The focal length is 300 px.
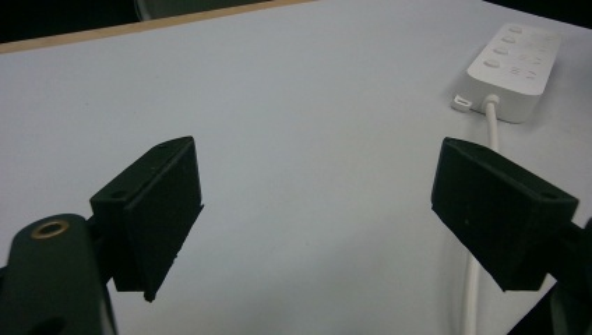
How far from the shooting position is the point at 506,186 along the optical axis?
7.5 cm

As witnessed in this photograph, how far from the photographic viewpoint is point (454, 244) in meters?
0.18

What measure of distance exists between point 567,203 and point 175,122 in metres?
0.27

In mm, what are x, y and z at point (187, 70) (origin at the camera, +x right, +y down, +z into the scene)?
(-123, -111, 347)

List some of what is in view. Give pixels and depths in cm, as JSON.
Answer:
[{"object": "strip", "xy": [511, 63], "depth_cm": 30.8}]

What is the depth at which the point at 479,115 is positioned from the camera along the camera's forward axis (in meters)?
0.29

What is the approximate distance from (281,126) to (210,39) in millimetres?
227

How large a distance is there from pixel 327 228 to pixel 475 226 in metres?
0.11

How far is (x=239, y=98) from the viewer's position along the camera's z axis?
306mm

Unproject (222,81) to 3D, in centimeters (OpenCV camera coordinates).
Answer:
(-7.9, -9.4, 33.1)

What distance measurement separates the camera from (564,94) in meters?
0.33

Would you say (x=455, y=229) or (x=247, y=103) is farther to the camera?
(x=247, y=103)

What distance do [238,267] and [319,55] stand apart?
0.30m

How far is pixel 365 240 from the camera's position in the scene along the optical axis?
185 millimetres

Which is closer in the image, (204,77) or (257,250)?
(257,250)

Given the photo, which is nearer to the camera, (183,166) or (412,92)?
(183,166)

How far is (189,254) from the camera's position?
6.91 inches

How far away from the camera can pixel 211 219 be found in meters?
0.20
